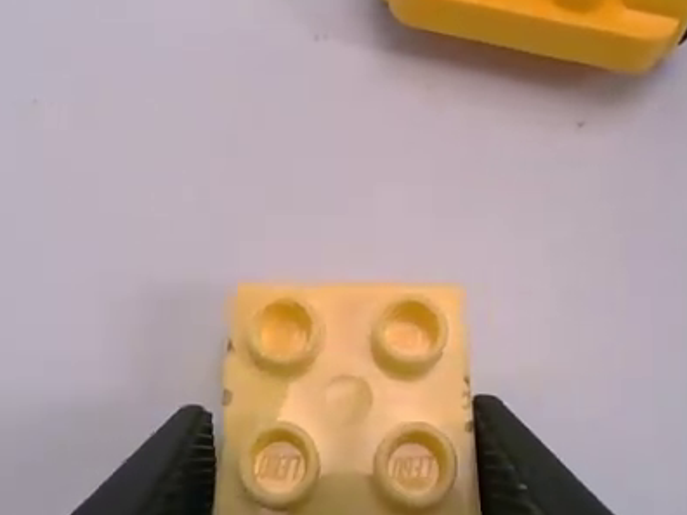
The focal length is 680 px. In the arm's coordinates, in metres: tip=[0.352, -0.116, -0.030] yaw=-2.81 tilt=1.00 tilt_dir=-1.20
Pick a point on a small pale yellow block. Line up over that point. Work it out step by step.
Small pale yellow block: at (346, 396)
Where the gripper would land: (339, 437)
Gap right in the image ~ 0.001 m
Gap up in the image ~ 0.004 m
Image right, in the arm's axes = (cos(yaw), sin(yaw)) = (cos(-2.81), sin(-2.81)) = (-0.946, -0.326)
Image up, in the arm's axes = (-sin(yaw), cos(yaw)) = (0.326, -0.946)
Move = gap right * image right + gap up * image up = 0.001 * (-0.946, -0.326) + 0.004 * (0.326, -0.946) = (0.000, -0.004) m
New position = tip + move = (0.352, -0.116) + (0.000, -0.004) = (0.352, -0.120) m
Distance to move = sqrt(0.000**2 + (-0.004)**2) = 0.004 m
Lined up already (within 0.02 m)? 0.004 < 0.02, so yes
